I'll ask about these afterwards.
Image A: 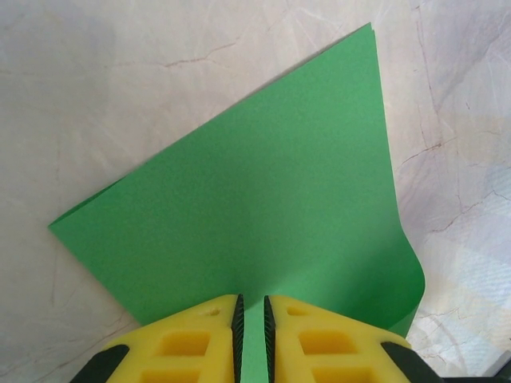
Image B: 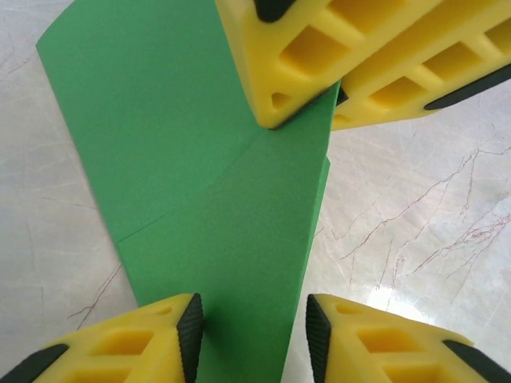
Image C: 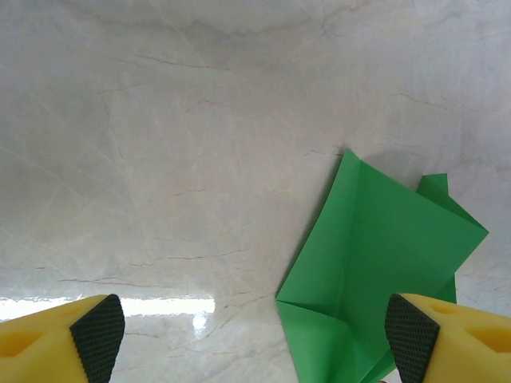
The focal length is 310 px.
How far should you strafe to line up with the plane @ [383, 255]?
7.9 cm right.
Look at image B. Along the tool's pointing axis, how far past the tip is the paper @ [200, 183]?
Around 3.0 cm.
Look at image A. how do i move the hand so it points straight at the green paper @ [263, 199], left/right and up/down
0.3 cm right, 3.3 cm up.
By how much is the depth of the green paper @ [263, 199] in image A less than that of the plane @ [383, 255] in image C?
10.1 cm.
